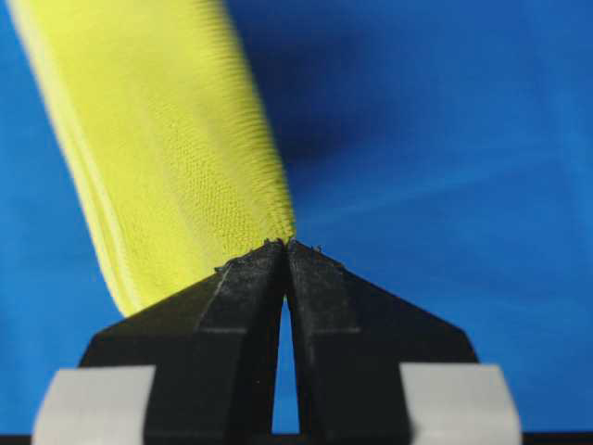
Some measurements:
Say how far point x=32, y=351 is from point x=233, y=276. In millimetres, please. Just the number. 205
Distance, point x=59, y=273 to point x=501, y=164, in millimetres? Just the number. 217
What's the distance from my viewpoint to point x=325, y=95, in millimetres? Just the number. 291
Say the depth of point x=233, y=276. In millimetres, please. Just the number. 117
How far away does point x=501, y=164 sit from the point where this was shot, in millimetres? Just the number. 290
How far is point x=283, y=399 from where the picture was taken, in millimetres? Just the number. 283
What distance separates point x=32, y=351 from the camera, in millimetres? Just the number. 283
